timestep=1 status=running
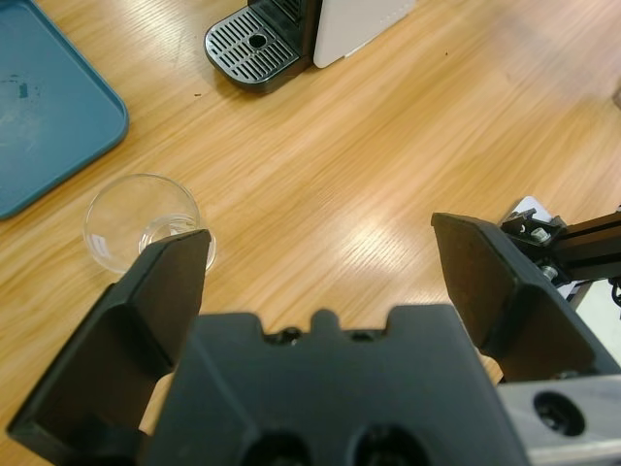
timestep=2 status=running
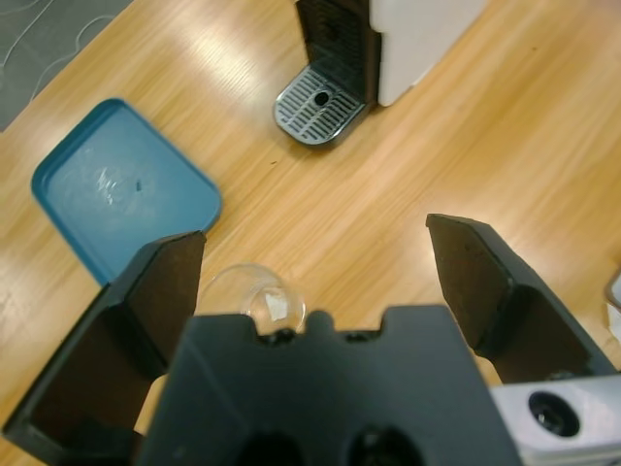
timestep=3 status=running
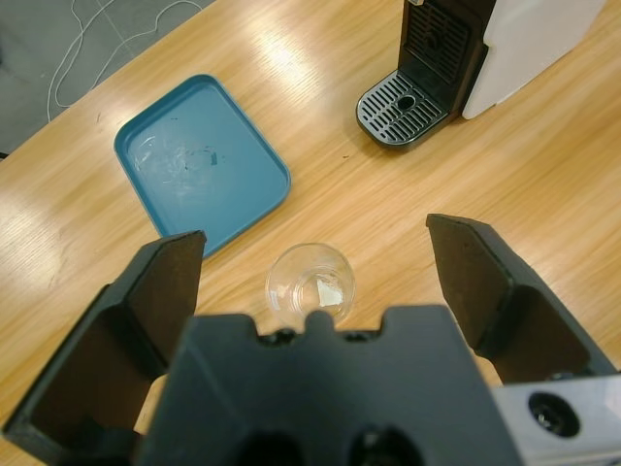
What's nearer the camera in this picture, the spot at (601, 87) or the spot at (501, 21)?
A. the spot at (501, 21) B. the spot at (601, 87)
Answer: A.
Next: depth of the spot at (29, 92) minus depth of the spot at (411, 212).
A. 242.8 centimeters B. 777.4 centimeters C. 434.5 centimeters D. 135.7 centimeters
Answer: D.
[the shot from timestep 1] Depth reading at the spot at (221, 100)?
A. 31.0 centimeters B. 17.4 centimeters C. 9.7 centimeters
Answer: A.
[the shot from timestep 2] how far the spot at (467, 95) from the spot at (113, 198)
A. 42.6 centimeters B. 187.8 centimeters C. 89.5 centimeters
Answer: A.
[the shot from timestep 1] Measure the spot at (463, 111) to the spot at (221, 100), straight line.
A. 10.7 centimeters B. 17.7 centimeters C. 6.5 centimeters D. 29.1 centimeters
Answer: D.
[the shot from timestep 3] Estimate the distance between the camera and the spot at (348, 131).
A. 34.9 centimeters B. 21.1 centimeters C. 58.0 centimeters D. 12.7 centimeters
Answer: A.
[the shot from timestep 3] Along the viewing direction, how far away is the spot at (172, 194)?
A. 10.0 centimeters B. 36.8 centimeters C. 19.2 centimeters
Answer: B.
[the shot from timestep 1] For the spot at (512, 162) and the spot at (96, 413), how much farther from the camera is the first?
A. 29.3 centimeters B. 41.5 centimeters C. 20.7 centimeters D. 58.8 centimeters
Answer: A.
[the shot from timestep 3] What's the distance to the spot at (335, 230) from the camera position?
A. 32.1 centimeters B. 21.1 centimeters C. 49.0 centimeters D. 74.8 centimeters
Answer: A.
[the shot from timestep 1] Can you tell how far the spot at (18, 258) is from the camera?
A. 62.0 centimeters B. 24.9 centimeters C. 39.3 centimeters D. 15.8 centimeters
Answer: B.
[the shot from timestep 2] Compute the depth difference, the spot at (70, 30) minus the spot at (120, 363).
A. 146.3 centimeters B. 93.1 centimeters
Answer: A.
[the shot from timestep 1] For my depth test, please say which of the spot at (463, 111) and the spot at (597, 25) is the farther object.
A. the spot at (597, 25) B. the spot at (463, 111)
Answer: A.
